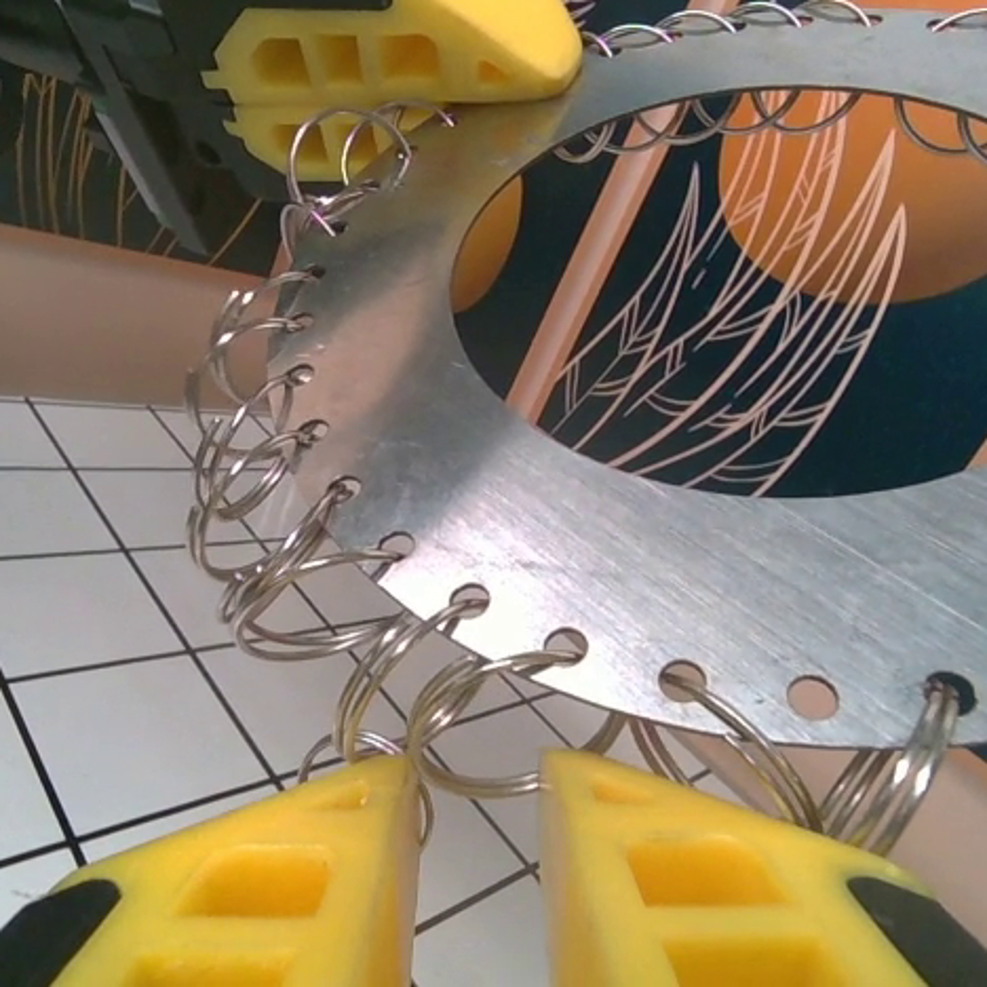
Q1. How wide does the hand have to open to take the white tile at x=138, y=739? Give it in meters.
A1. 0.091 meters

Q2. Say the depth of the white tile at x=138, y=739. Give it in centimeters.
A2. 40.6 centimeters

